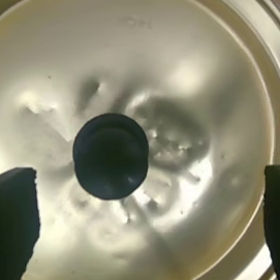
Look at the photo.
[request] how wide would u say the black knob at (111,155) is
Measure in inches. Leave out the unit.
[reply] 1.0
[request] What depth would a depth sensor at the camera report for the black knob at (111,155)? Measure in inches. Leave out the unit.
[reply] 5.3
